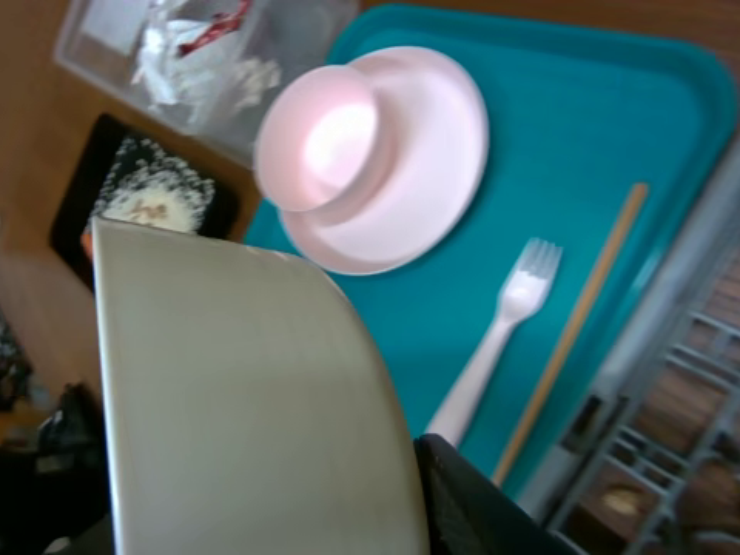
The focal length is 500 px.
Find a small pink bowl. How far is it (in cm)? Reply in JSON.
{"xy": [322, 144], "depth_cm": 43.9}
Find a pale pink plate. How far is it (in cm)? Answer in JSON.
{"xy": [359, 245], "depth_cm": 40.3}
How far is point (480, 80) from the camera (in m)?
0.369
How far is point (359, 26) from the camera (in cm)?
43.3
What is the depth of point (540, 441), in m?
0.302
